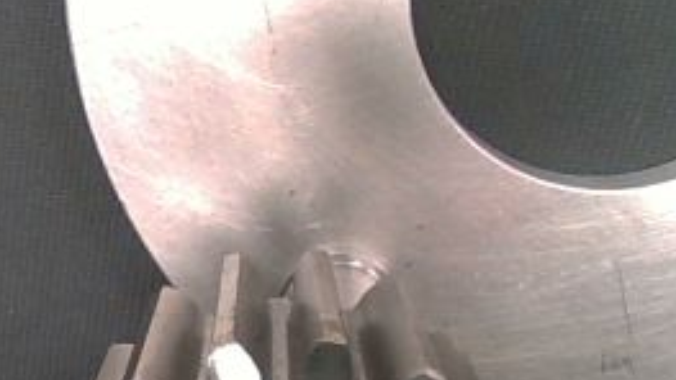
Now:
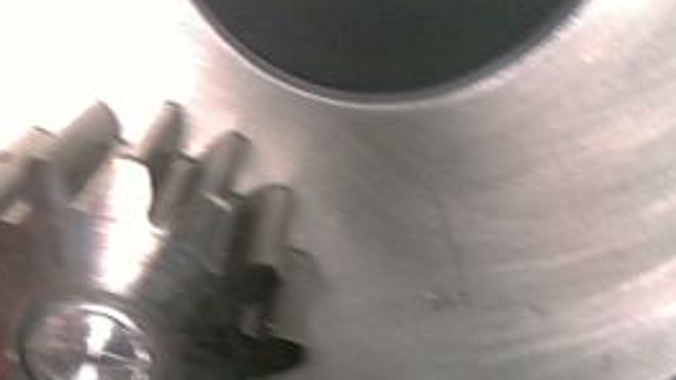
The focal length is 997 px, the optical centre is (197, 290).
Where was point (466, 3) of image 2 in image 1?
[666, 107]
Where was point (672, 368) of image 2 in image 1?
out of view
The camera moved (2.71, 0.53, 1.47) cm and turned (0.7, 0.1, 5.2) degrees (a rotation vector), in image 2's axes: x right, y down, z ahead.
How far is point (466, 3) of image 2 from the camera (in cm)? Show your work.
Match in image 1: (666, 107)
Lens distortion: small
Without the rotation = (666, 107) rotated by (-0.7, -0.1, -5.2) degrees = (645, 78)
Shift in x = 645 - 466 = 179 px
Pixels from centre = 645 - 197 = 448 px
Depth = (focal length * move right - pixels from centre * move ahead) / shift = (997 * 2.71 - 448 * 1.47) / 179 = (2701.87 - 658.56) / 179 = 2043.31 / 179 = 11.4 cm
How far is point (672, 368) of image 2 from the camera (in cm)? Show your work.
Match in image 1: out of view, so can't triangulate
Estimated depth: about 11.9 cm
